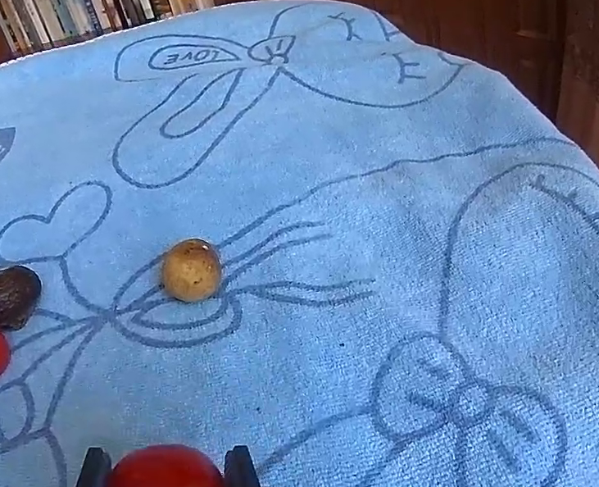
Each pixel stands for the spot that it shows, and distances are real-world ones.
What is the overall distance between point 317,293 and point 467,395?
77 millimetres

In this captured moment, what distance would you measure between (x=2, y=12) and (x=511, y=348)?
1.699 m

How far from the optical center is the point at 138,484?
96 mm

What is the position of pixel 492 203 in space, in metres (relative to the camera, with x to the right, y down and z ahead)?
(0.091, -0.021, 0.224)

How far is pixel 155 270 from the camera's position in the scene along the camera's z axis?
234mm

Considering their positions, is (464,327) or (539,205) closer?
(464,327)

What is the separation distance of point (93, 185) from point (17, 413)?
0.516 ft

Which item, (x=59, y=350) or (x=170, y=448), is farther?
(x=59, y=350)

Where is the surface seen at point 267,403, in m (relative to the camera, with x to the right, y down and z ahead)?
(-0.010, 0.057, 0.173)

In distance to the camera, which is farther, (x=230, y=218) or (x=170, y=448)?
(x=230, y=218)

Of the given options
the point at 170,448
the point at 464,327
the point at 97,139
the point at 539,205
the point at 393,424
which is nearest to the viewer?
the point at 170,448

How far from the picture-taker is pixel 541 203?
0.702 ft

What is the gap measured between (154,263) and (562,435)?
192 millimetres

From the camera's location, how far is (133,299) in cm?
22.0

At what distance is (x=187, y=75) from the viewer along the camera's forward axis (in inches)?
15.61

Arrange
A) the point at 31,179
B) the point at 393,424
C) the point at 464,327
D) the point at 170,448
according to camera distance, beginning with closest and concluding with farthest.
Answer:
1. the point at 170,448
2. the point at 393,424
3. the point at 464,327
4. the point at 31,179

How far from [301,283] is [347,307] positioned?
0.024 meters

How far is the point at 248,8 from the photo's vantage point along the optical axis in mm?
477

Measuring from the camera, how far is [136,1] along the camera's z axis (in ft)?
4.048

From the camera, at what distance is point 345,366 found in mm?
183

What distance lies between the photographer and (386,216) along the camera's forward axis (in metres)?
0.239

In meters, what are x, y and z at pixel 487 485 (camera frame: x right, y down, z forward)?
(0.063, 0.070, 0.137)

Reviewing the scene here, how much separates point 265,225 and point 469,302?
0.347 feet
